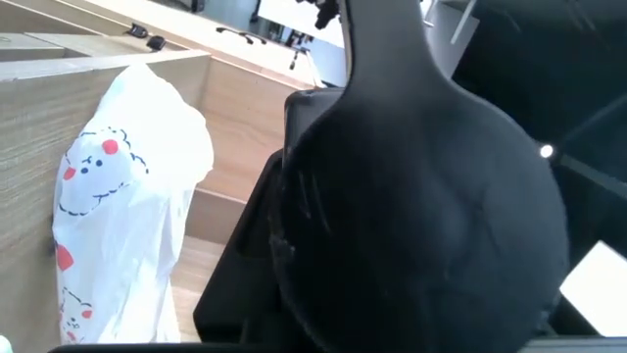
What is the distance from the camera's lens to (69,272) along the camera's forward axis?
30.8 centimetres

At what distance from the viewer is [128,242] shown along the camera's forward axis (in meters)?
0.33

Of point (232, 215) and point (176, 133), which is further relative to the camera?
point (232, 215)

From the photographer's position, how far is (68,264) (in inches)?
12.05

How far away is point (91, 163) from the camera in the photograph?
0.983 ft

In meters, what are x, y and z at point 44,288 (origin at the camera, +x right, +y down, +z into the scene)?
(-0.284, 0.121, 0.336)

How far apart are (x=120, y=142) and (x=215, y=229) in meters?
0.57

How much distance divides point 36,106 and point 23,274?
165 millimetres

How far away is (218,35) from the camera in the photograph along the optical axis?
90.5 centimetres

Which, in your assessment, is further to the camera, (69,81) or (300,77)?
(300,77)

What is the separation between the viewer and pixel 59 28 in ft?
2.06

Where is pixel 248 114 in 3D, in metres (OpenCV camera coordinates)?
(-0.151, -0.144, 0.758)

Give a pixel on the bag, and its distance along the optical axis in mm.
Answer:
(128, 226), 317 mm

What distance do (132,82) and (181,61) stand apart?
7.75 inches

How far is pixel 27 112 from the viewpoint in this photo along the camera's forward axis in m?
0.23

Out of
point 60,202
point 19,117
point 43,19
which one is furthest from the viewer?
point 43,19

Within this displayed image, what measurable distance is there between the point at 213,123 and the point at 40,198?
0.50 m

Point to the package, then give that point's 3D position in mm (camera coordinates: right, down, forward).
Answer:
(132,196), at (-172, 21, 306)

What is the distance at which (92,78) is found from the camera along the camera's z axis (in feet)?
0.93
